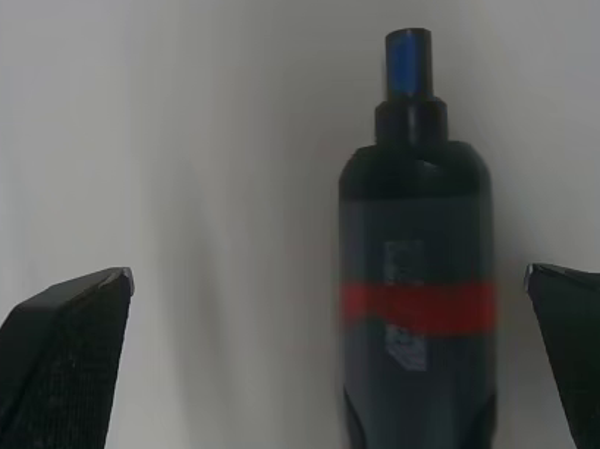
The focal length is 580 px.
Along the viewing direction, how far away is the surface at [121, 335]? Give it in millimetres.
97 mm

As seen in the photo, which lies farther from the camera: the surface at [192, 103] or the electric screwdriver @ [415, 364]?
the surface at [192, 103]

how far away is the surface at [395, 430] from the camera in this shot
Give it in millimetres.
106 mm

Depth reading at the surface at [197, 385]? Give it in millimetres.
159 mm

I want to know how far the surface at [91, 307] is from the camera. Give it in millimetres.
81 mm

Checking: how far is the surface at [132, 148] from my camera right now? Give it in millimetres.
165 mm

